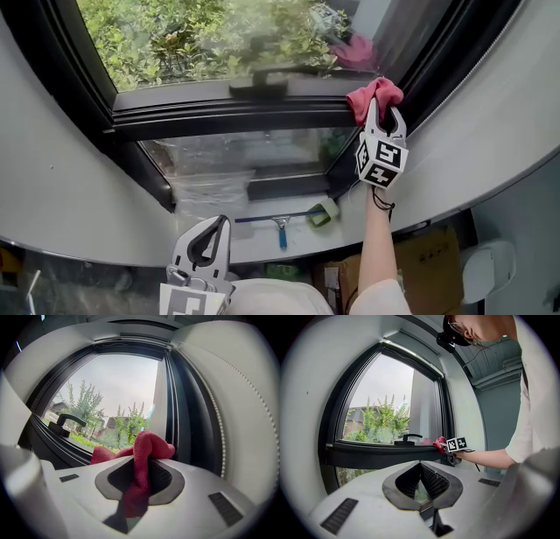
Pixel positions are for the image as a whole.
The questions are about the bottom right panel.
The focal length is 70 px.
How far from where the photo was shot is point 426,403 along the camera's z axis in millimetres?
576

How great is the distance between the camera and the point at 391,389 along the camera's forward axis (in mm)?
398

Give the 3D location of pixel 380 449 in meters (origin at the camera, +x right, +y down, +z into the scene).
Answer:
(-0.155, 0.089, 0.236)

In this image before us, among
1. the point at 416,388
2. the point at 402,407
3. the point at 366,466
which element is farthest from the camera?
the point at 416,388

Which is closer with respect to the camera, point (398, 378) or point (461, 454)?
point (461, 454)

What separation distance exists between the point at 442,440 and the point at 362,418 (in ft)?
1.691

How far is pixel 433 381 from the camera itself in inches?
26.92

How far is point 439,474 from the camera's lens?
65 millimetres

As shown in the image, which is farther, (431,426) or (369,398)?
(431,426)

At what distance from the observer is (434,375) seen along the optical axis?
0.609 metres

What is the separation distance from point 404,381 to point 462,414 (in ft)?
1.773

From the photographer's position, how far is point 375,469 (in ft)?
0.705

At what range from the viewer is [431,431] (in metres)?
0.573

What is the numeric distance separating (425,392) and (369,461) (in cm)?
66.3

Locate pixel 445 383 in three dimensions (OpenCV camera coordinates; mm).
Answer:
(285, -476, 617)

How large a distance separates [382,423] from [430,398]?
51.3cm

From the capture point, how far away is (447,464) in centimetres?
50.0
